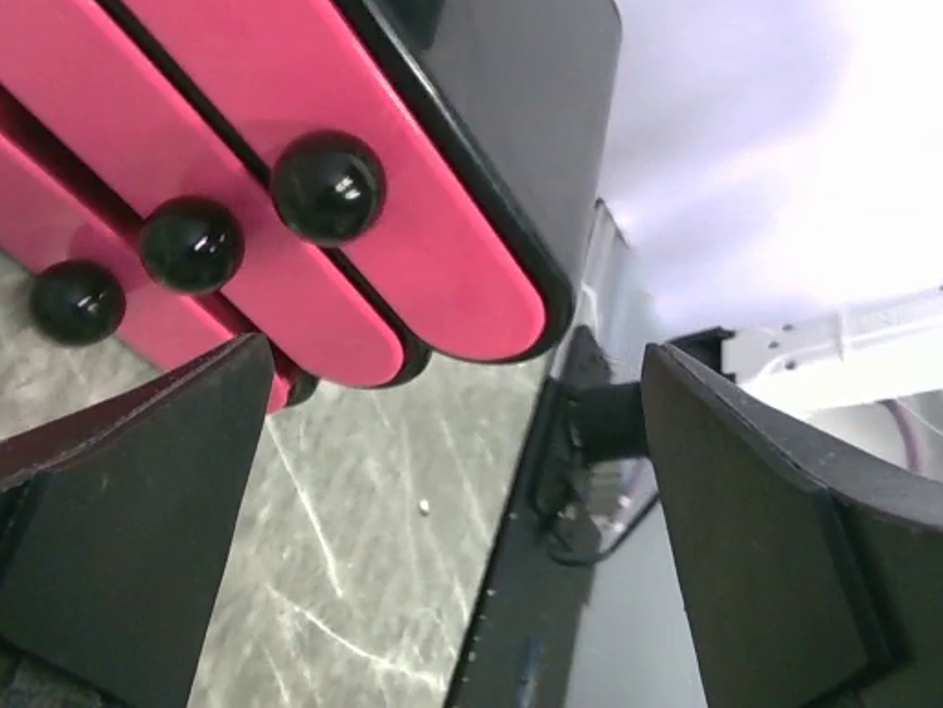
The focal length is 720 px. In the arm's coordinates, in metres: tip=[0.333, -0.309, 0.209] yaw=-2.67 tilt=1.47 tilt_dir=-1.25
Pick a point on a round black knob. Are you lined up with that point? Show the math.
Round black knob: pixel (329, 188)
Spot straight below the gripper: (17, 474)
Gap right in the image ≈ -0.011 m (measured parallel to the ground, though from here the point appears right of the landing spot)
Gap up in the image ≈ 0.051 m
Image right, in the arm's axes = (cos(yaw), sin(yaw)) = (cos(-2.67), sin(-2.67)) = (-0.891, -0.454)
Image up, in the arm's axes = (-sin(yaw), cos(yaw)) = (0.454, -0.891)
Move = gap right × image right + gap up × image up = -0.011 × (-0.891, -0.454) + 0.051 × (0.454, -0.891) = (0.033, -0.040) m
Goal = tip + move = (0.333, -0.309) + (0.033, -0.040) = (0.366, -0.349) m
Length of the move = √(0.033² + (-0.040)²) = 0.052 m
Lined up (within 0.02 m)? 0.052 ≥ 0.02, so no
